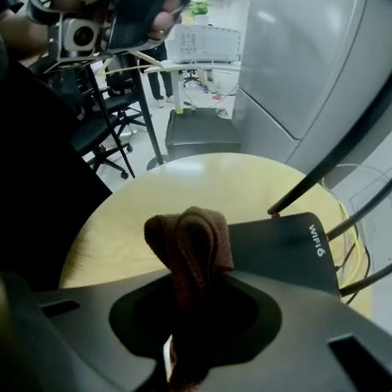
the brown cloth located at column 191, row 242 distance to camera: 8.4 centimetres.
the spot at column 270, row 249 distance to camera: 12.9 centimetres.
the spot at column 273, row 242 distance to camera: 12.6 centimetres.
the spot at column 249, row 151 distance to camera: 62.5 centimetres.
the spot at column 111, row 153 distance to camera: 111.7 centimetres.
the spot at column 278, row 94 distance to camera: 33.7 centimetres.
